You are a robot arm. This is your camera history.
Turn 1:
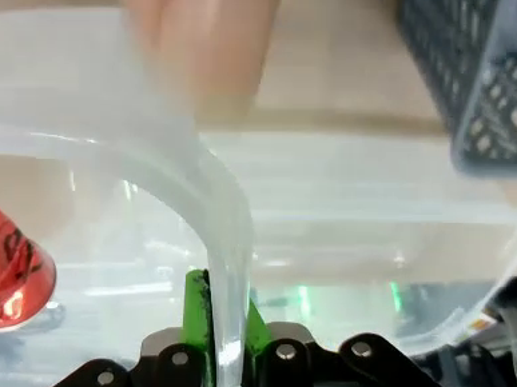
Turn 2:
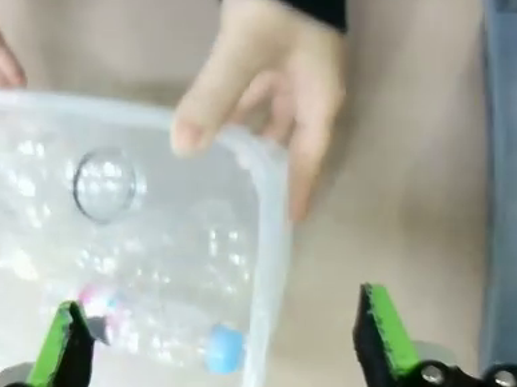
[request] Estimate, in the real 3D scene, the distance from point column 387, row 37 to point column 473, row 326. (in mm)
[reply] 240 millimeters
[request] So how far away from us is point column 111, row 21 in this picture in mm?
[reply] 438 millimeters
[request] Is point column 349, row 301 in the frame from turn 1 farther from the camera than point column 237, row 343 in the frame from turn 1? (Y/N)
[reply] Y
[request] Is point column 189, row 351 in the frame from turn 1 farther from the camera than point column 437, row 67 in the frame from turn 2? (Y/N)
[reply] N
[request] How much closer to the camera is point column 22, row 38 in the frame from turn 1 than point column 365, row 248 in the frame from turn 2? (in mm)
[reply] 111 millimeters
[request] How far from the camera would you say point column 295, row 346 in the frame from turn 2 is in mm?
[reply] 415 millimeters
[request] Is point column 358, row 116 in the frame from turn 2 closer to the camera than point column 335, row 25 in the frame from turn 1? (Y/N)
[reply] N
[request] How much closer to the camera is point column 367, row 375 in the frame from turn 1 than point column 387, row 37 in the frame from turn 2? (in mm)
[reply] 250 millimeters
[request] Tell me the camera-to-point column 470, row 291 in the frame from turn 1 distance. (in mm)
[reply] 414 millimeters
